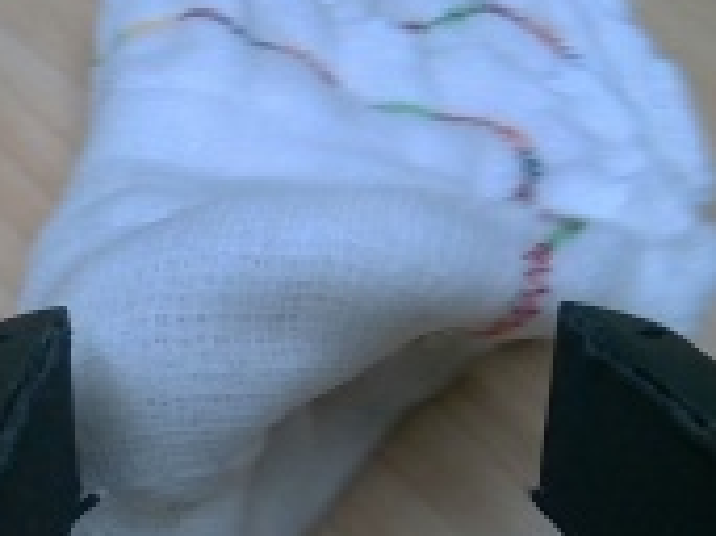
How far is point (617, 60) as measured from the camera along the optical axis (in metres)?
0.214

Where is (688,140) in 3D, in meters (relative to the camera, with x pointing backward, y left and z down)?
(-0.205, -0.069, -0.027)

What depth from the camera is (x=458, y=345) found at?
168 millimetres

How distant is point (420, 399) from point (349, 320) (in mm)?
72

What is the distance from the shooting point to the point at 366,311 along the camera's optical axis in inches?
4.00

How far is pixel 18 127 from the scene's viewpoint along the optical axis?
0.196 metres

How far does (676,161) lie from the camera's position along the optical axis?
201 millimetres

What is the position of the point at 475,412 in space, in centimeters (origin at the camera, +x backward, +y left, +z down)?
(-17.3, -2.1, 2.7)

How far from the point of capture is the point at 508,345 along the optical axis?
182mm

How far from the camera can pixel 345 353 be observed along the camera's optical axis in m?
0.104

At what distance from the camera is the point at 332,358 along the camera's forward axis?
4.05 inches
